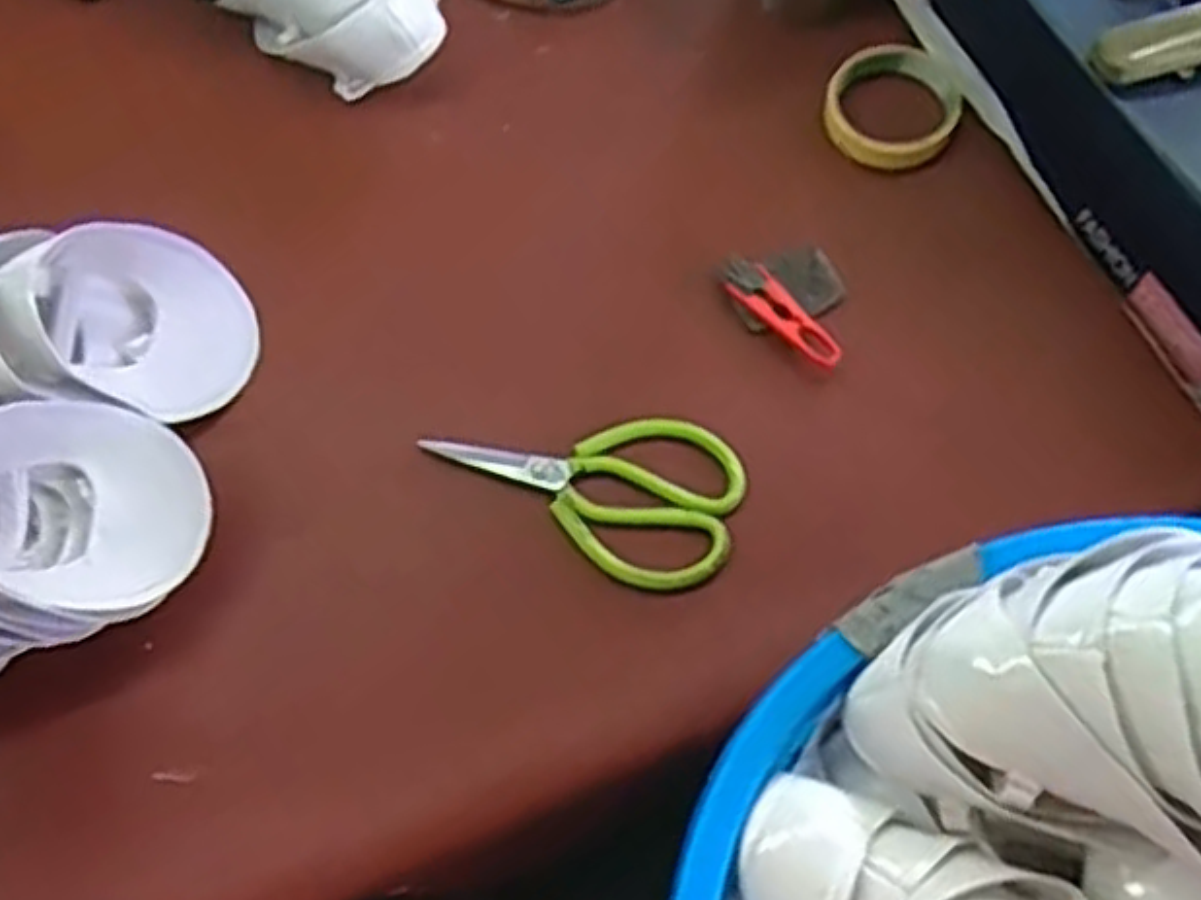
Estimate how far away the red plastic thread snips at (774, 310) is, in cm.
73.5
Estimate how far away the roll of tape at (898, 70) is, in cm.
81.4
